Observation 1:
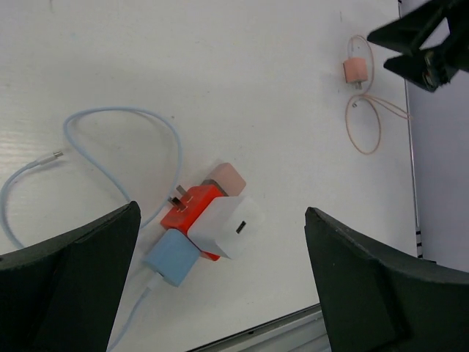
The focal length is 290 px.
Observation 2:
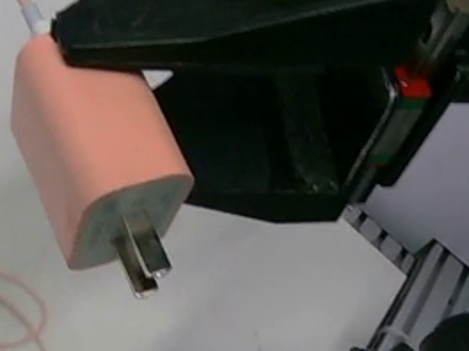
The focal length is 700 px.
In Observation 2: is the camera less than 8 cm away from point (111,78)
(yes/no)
No

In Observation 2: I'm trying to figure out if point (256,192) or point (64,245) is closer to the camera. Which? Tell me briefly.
That's point (64,245).

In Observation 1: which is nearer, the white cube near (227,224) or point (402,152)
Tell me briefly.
Looks like the white cube near (227,224).

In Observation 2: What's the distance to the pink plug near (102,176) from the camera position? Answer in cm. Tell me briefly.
Roughly 14.1 cm.

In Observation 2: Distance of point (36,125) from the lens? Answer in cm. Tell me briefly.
It's about 15.3 cm away.

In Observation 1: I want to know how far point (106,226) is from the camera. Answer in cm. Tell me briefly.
Close to 11.0 cm.

